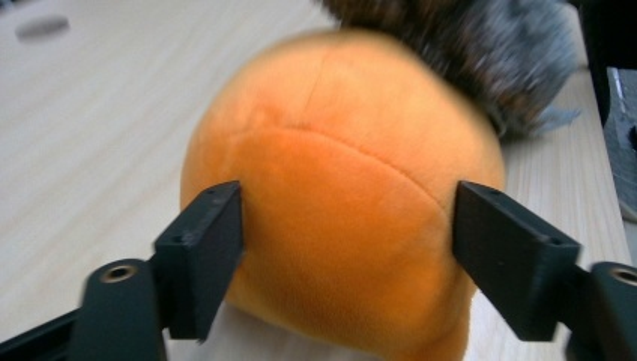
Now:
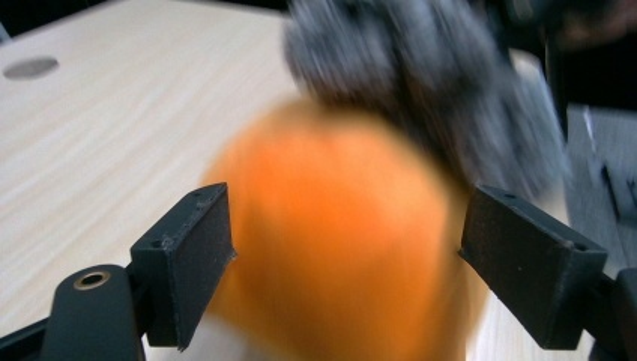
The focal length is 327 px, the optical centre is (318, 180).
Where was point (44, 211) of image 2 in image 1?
[69, 165]
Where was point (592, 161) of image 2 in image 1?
[621, 121]
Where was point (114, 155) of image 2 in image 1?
[133, 110]
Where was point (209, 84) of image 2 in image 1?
[223, 38]
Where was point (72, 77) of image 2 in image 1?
[84, 36]
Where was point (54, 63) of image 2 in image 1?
[64, 23]
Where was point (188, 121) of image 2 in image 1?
[204, 74]
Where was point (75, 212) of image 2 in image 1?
[99, 166]
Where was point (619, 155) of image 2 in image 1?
out of view
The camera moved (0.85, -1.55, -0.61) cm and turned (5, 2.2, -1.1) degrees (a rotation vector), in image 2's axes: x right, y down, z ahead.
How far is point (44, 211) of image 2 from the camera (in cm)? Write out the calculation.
In image 1: (69, 165)
Lens distortion: small
Corrected for the turn = (69, 165) rotated by (-5, -2.2, 1.1) degrees = (49, 188)
Shift in y = 188 − 211 = -23 px
Pixels from centre = 188 − 180 = 8 px
Depth = (focal length × move down − pixels from centre × move ahead) ÷ shift = (327 × (-1.55) − 8 × (-0.61)) ÷ (-23) = (-506.85 − (-4.88)) ÷ (-23) = -501.97 ÷ (-23) = 21.8 cm
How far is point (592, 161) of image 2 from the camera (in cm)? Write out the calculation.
In image 1: (621, 121)
Lens distortion: small
Corrected for the turn = (621, 121) rotated by (-5, -2.2, 1.1) degrees = (596, 157)
Shift in x = 596 − 592 = 4 px, too small to triangulate
Depth ≈ 125.9 cm
